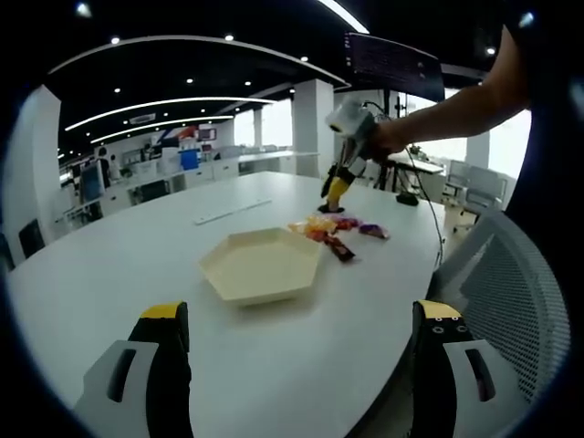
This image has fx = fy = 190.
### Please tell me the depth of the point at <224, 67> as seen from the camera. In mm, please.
2742 mm

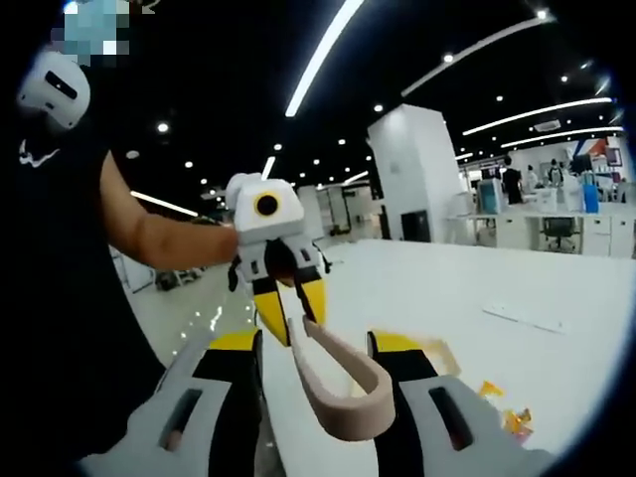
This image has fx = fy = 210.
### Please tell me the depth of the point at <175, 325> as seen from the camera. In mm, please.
2817 mm

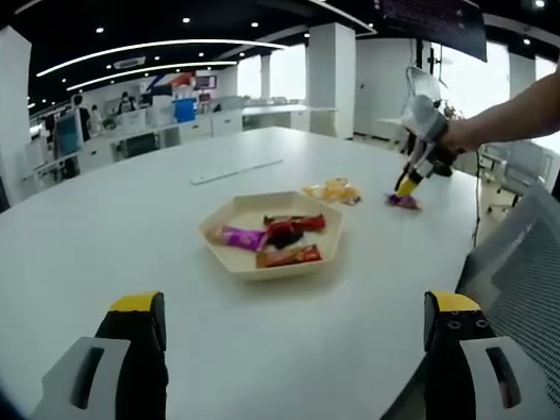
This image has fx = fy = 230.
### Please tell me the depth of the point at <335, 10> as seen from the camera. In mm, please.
2519 mm

